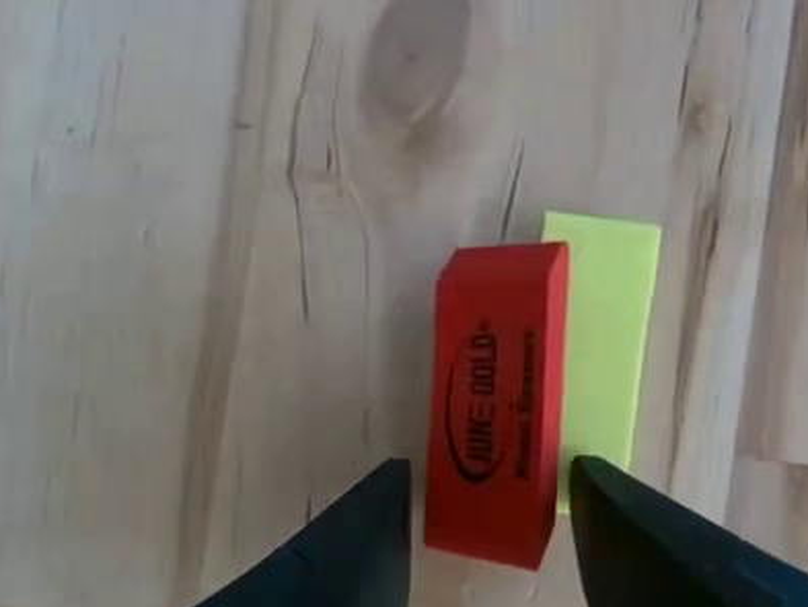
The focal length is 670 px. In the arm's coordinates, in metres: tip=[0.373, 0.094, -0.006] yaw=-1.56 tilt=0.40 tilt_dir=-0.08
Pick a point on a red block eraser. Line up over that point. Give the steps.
Red block eraser: pixel (500, 431)
Spot straight below the gripper: (502, 486)
Gap right in the image: about -0.002 m
Gap up in the image: about 0.010 m
Image right, in the arm's axes = (cos(yaw), sin(yaw)) = (cos(-1.56), sin(-1.56)) = (0.011, -1.000)
Image up, in the arm's axes = (-sin(yaw), cos(yaw)) = (1.000, 0.011)
Move = gap right * image right + gap up * image up = -0.002 * (0.011, -1.000) + 0.010 * (1.000, 0.011) = (0.010, 0.002) m
New position = tip + move = (0.373, 0.094) + (0.010, 0.002) = (0.383, 0.096) m
Distance to move = sqrt(0.010^2 + 0.002^2) = 0.010 m
Lined up before the move (within 0.02 m)? 0.010 < 0.02, so yes
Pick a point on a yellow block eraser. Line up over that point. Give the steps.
Yellow block eraser: pixel (609, 352)
Spot straight below the gripper: (502, 486)
Gap right in the image: about 0.016 m
Gap up in the image: about 0.022 m
Image right, in the arm's axes = (cos(yaw), sin(yaw)) = (cos(-1.56), sin(-1.56)) = (0.011, -1.000)
Image up, in the arm's axes = (-sin(yaw), cos(yaw)) = (1.000, 0.011)
Move = gap right * image right + gap up * image up = 0.016 * (0.011, -1.000) + 0.022 * (1.000, 0.011) = (0.022, -0.016) m
New position = tip + move = (0.373, 0.094) + (0.022, -0.016) = (0.395, 0.078) m
Distance to move = sqrt(0.022^2 + (-0.016)^2) = 0.027 m
Lined up before the move (within 0.02 m)? 0.027 >= 0.02, so no
